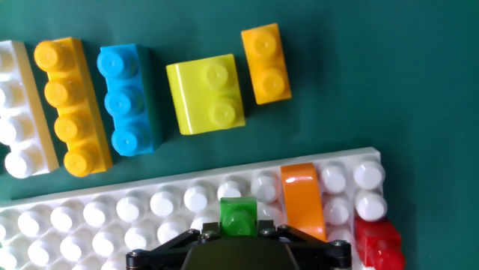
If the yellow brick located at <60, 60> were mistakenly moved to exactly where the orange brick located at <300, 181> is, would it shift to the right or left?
Right

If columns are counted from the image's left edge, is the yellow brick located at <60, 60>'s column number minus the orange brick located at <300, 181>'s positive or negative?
Negative

